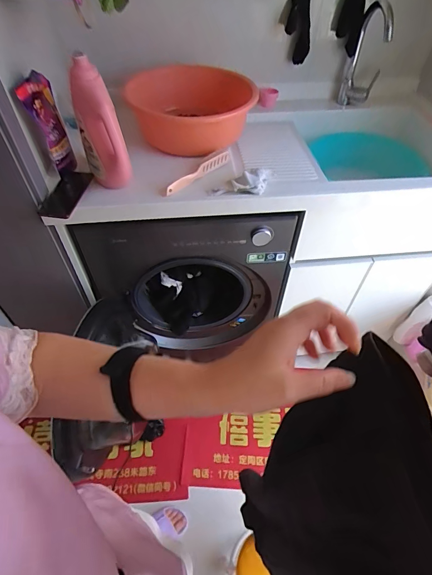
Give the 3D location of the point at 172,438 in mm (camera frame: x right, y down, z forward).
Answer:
(-170, 587, 1326)

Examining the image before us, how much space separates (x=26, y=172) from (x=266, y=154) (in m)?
0.84

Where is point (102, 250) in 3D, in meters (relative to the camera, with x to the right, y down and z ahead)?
(-0.294, -0.096, 0.882)

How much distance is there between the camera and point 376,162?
43.64 inches

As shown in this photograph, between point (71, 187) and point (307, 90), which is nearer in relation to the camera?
point (71, 187)

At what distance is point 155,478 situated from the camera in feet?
4.08

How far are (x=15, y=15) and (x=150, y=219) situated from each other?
47.3 centimetres

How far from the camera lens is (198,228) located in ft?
2.89

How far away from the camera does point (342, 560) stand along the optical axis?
13.65 inches

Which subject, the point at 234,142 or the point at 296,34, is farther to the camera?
the point at 296,34

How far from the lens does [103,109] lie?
669 millimetres

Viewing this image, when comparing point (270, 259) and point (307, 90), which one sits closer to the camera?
point (270, 259)

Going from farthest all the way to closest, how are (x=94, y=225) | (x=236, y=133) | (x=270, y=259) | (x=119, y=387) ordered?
(x=270, y=259) > (x=236, y=133) > (x=94, y=225) > (x=119, y=387)

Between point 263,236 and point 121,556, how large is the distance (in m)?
0.73

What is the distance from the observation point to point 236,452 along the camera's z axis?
1302 mm

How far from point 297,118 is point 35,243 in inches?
36.02

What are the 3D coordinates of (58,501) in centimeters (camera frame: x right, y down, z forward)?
(-13.0, 17.6, 28.1)

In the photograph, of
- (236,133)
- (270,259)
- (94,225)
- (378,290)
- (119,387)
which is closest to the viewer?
(119,387)

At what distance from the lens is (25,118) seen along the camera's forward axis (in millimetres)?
700

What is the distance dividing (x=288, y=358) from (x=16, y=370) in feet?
0.80

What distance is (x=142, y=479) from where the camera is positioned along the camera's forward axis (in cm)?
124.0

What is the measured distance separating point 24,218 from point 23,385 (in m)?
0.60

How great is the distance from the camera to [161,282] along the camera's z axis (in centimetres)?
123.4
